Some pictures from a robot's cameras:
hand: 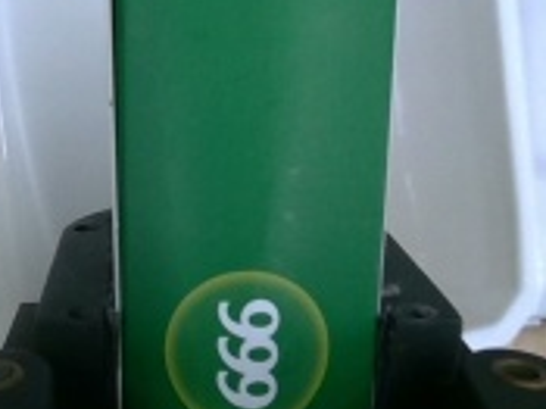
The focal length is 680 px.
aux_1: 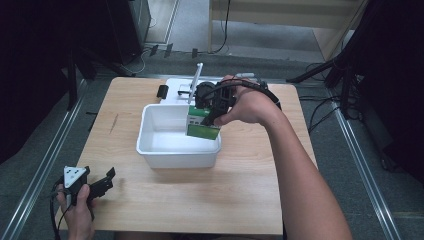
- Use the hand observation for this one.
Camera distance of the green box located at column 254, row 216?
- I'd say 7.0 centimeters.
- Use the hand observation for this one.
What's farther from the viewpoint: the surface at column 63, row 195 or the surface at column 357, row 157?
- The surface at column 63, row 195 sits farther back.
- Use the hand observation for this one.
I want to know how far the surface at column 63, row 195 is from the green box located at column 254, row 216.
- It comes to 24.4 centimeters.
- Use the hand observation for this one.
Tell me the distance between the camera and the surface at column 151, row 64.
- 6.6 centimeters.
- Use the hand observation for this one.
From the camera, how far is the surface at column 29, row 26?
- Looks like 29.2 centimeters.
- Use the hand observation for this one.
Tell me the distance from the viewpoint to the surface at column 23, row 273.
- About 29.0 centimeters.
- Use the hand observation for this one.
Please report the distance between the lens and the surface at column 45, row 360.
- Roughly 7.2 centimeters.
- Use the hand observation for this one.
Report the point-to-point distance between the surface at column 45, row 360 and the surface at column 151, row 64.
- That's roughly 3.4 centimeters.
